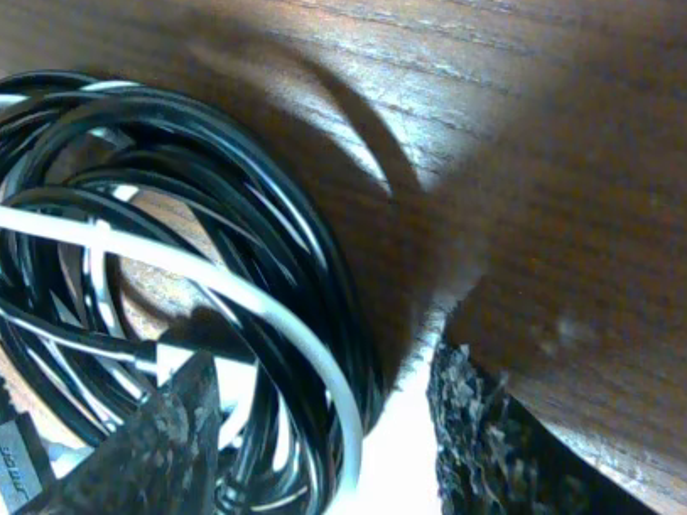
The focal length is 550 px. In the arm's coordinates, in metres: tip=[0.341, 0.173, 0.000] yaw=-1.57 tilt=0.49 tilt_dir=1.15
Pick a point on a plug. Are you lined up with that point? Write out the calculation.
Plug: at (12, 448)
Going straight down, the gripper lands at: (317, 404)
Offset right in the image ~ -0.083 m
Offset up in the image ~ -0.035 m
Image right, in the arm's axes = (cos(yaw), sin(yaw)) = (cos(-1.57), sin(-1.57)) = (0.001, -1.000)
Image up, in the arm's axes = (-sin(yaw), cos(yaw)) = (1.000, 0.001)
Move = offset right * image right + offset up * image up = -0.083 * (0.001, -1.000) + (-0.035) * (1.000, 0.001) = (-0.035, 0.083) m
Goal = tip + move = (0.341, 0.173) + (-0.035, 0.083) = (0.306, 0.256) m
Distance to move = sqrt((-0.035)**2 + 0.083**2) = 0.090 m
Lined up (within 0.02 m)? 0.090 >= 0.02, so no
